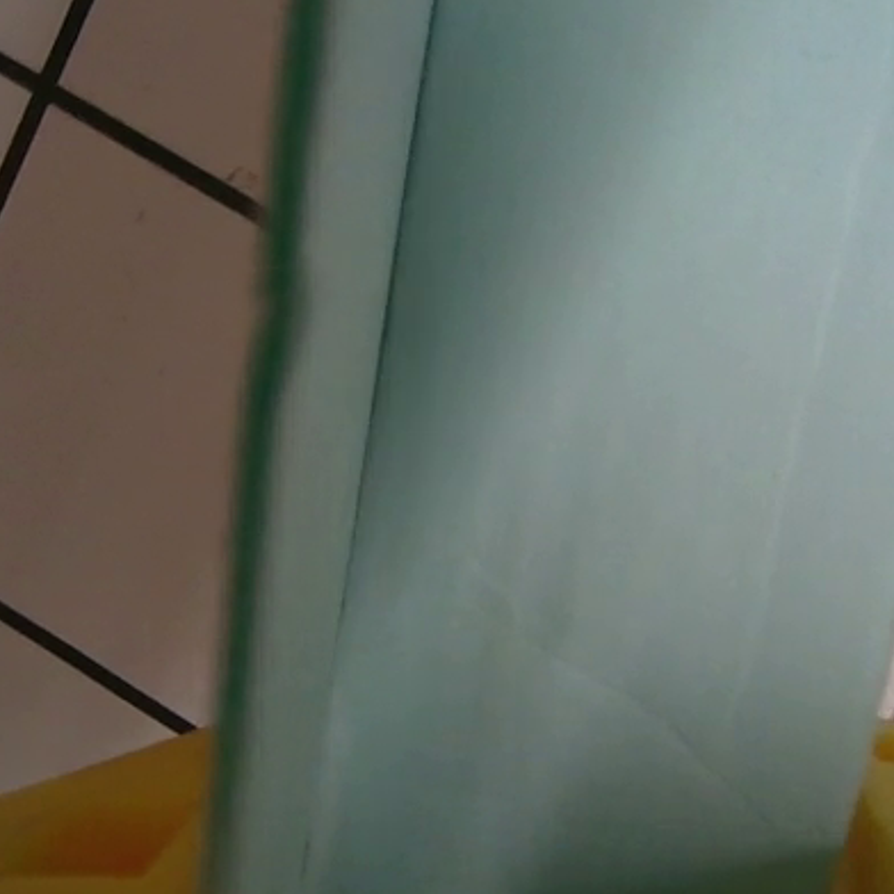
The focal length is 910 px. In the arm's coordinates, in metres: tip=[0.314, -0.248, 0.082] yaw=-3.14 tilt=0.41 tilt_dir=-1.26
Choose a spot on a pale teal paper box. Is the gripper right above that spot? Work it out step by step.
Pale teal paper box: at (644, 441)
Where the gripper would land: (561, 748)
Offset right in the picture ~ 0.009 m
Offset up in the picture ~ 0.035 m
Picture right, in the arm's axes = (cos(yaw), sin(yaw)) = (cos(-3.14), sin(-3.14)) = (-1.000, -0.002)
Picture up, in the arm's axes = (-sin(yaw), cos(yaw)) = (0.002, -1.000)
Move = offset right * picture right + offset up * picture up = 0.009 * (-1.000, -0.002) + 0.035 * (0.002, -1.000) = (-0.009, -0.035) m
Goal = tip + move = (0.314, -0.248) + (-0.009, -0.035) = (0.305, -0.283) m
Distance to move = sqrt((-0.009)**2 + (-0.035)**2) = 0.036 m
Lined up (within 0.02 m)? 0.036 >= 0.02, so no
